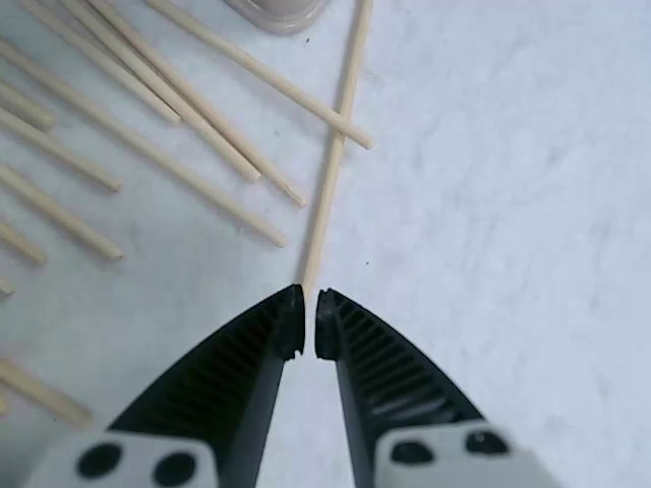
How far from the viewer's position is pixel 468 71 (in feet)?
0.700

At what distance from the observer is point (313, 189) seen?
190mm

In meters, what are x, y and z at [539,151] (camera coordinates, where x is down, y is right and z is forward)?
(-0.043, 0.095, 0.212)

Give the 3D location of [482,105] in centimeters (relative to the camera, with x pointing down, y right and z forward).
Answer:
(-6.4, 6.8, 21.1)

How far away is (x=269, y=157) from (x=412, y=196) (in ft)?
0.207

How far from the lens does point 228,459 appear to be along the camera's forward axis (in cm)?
7.7

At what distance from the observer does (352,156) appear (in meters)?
0.196

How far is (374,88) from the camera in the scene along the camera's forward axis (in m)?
0.204

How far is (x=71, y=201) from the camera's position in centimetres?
17.4

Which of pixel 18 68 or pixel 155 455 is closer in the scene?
pixel 155 455

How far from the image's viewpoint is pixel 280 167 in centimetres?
19.0

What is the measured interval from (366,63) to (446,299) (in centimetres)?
10.9

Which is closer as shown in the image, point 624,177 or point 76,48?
point 76,48

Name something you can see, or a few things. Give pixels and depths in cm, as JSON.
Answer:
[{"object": "scattered wooden chopsticks", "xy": [328, 173], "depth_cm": 19.2}]

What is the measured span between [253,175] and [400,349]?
0.346ft

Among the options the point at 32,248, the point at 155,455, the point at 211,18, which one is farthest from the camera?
the point at 211,18

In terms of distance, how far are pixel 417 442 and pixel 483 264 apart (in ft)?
0.432

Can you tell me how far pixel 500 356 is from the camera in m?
0.191
